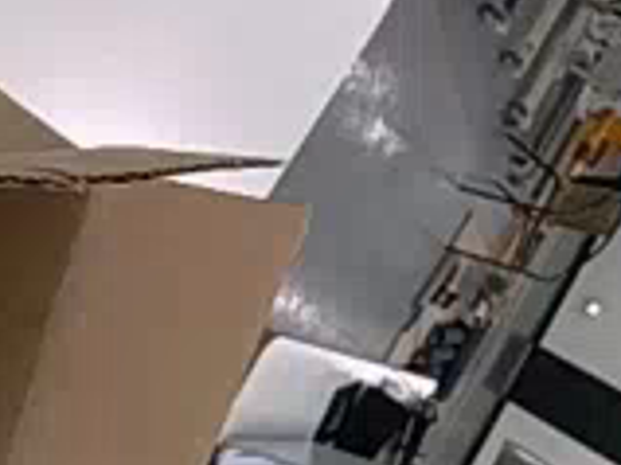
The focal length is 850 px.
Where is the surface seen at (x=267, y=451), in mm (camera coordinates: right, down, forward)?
(-55, 279, 1108)

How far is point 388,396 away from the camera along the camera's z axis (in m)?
1.569

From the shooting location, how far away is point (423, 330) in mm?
4820

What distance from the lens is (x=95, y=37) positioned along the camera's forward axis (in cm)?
41.1

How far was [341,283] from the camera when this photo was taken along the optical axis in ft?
11.421

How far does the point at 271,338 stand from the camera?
1111 millimetres

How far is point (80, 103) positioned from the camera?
0.426 m

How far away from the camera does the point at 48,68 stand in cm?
39.6

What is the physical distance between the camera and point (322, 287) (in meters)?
3.330

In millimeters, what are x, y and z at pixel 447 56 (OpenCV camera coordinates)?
(534, -691, 3261)

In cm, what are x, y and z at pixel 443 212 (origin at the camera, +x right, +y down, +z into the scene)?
(65.8, -10.3, 419.5)

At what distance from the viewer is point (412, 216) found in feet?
12.633

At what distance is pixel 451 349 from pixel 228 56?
196.92 inches
